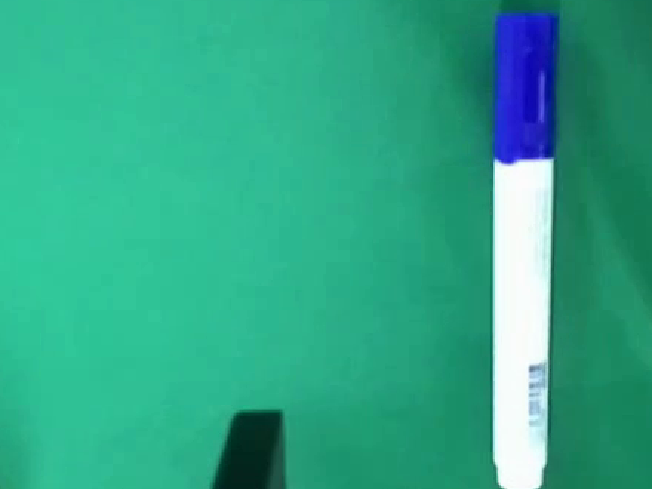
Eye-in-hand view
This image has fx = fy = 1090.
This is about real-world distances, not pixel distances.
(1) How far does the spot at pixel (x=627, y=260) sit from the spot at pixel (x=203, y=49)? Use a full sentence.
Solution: In the real scene, the spot at pixel (x=203, y=49) and the spot at pixel (x=627, y=260) are separated by 13.0 centimeters, point to point.
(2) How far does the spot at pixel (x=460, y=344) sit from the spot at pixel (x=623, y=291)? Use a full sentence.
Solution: In the real scene, the spot at pixel (x=623, y=291) and the spot at pixel (x=460, y=344) are separated by 4.9 centimeters, point to point.
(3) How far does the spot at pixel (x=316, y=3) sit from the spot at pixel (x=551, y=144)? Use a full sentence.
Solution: In the real scene, the spot at pixel (x=551, y=144) and the spot at pixel (x=316, y=3) are separated by 7.3 centimeters, point to point.
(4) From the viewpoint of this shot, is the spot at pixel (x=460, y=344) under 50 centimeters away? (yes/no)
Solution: Yes
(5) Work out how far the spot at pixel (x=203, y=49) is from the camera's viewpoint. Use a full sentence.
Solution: Relative to the camera, the spot at pixel (x=203, y=49) sits at a depth of 29.9 centimeters.
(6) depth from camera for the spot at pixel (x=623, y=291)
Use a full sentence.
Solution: Measured from the camera, the spot at pixel (x=623, y=291) is 30.5 centimeters away.
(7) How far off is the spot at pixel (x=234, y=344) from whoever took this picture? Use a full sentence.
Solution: By my estimate, the spot at pixel (x=234, y=344) is 31.8 centimeters from the camera.
